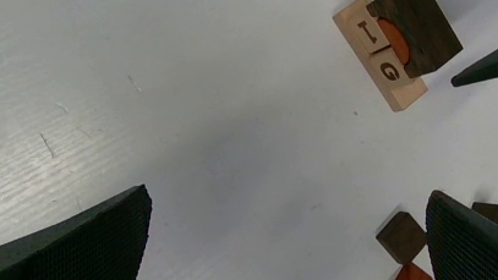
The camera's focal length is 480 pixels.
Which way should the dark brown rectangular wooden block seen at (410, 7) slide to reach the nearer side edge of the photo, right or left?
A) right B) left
A
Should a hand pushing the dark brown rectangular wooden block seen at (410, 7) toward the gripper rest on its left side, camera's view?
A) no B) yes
A
